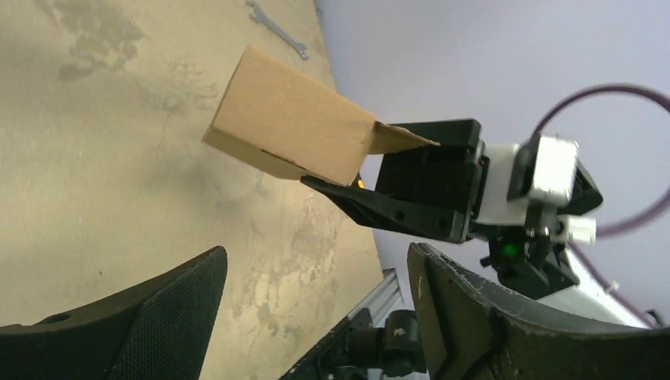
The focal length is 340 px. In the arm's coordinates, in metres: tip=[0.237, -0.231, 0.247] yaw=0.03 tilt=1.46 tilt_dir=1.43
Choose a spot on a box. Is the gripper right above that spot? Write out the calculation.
Box: at (289, 127)
Where the gripper would land: (62, 307)
Gap right in the image ≈ 0.003 m
Gap up in the image ≈ 0.084 m
Image right, in the arm's axes = (cos(yaw), sin(yaw)) = (cos(0.03), sin(0.03)) = (1.000, 0.030)
Image up, in the arm's axes = (-sin(yaw), cos(yaw)) = (-0.030, 1.000)
Move = gap right * image right + gap up * image up = 0.003 * (1.000, 0.030) + 0.084 * (-0.030, 1.000) = (0.000, 0.084) m
New position = tip + move = (0.237, -0.231) + (0.000, 0.084) = (0.237, -0.147) m
Distance to move = sqrt(0.000^2 + 0.084^2) = 0.084 m
Lined up (within 0.02 m)? 0.084 >= 0.02, so no
